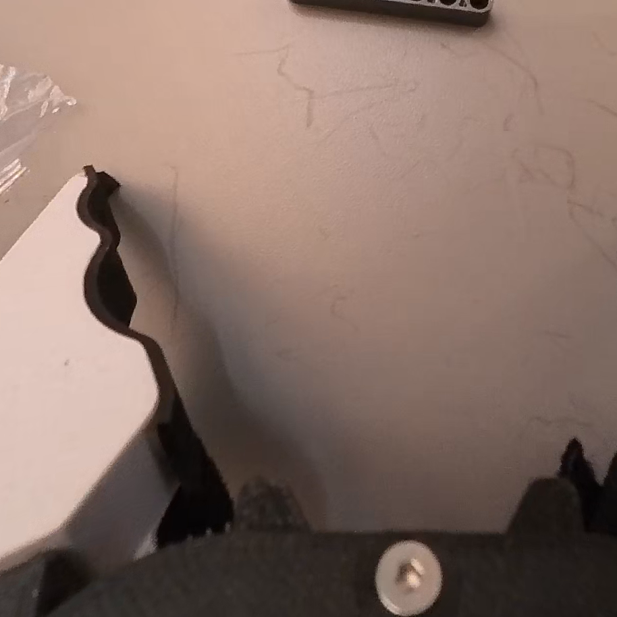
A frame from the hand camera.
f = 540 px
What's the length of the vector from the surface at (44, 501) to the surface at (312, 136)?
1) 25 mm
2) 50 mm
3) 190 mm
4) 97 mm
4
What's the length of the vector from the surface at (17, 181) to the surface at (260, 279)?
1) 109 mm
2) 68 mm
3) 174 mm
2
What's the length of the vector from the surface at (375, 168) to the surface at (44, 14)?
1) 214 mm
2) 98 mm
2
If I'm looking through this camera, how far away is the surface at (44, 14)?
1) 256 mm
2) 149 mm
2
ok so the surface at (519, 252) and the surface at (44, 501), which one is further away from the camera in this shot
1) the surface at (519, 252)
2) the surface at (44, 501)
1
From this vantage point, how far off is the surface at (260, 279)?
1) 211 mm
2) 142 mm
2
